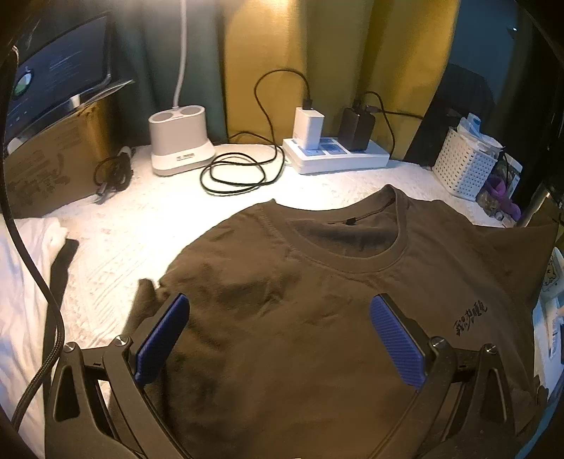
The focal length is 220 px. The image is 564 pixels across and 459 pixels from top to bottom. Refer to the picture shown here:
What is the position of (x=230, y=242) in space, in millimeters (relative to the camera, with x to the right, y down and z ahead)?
(-49, 9, 204)

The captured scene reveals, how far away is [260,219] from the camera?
224 millimetres

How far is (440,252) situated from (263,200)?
24.1 centimetres

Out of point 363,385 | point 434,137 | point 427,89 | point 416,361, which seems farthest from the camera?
point 434,137

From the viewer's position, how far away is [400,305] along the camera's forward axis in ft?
0.587

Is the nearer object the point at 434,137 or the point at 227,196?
the point at 227,196

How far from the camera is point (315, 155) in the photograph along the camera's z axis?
0.987 feet

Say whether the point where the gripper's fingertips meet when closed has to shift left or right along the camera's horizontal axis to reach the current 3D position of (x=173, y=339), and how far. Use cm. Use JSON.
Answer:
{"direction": "left", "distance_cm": 4.9}

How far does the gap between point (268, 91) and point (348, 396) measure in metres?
0.376

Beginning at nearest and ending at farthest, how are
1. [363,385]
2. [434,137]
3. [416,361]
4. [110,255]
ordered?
[416,361], [363,385], [110,255], [434,137]

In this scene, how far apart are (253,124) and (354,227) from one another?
9.60 inches

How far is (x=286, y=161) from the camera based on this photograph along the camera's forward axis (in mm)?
323

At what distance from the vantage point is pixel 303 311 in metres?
0.171

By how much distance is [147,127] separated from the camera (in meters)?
0.294

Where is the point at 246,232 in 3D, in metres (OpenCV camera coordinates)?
(-0.034, -0.001, 0.216)

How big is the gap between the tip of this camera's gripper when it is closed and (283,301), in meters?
0.051

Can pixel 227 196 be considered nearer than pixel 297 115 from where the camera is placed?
Yes

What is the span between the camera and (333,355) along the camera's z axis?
0.484 feet

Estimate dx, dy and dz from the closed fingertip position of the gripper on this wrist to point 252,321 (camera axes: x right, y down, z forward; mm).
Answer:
(-22, 34, 30)

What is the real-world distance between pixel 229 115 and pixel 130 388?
37.4 cm

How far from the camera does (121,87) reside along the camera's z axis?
6.98 inches

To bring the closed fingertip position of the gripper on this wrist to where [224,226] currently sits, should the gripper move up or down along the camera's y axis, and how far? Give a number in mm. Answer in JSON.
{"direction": "up", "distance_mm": 42}

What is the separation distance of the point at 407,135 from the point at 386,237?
0.252 m

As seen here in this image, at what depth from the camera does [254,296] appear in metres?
0.170

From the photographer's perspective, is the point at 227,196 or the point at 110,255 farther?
the point at 227,196

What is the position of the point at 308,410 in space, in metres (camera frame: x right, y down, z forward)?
(0.020, 0.127, 0.117)

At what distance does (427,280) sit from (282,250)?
167 mm
